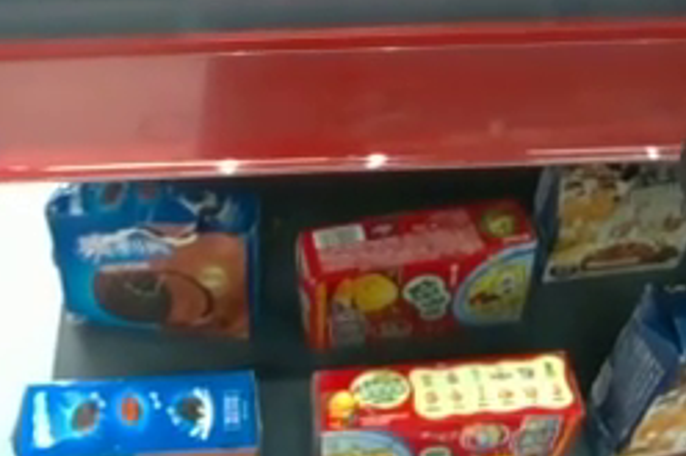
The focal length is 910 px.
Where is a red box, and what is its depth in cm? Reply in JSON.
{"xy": [410, 274], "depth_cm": 57.6}
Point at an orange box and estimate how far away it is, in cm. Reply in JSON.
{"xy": [441, 421], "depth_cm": 50.3}
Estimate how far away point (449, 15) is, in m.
0.233
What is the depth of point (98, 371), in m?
0.615
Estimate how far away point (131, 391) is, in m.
0.511
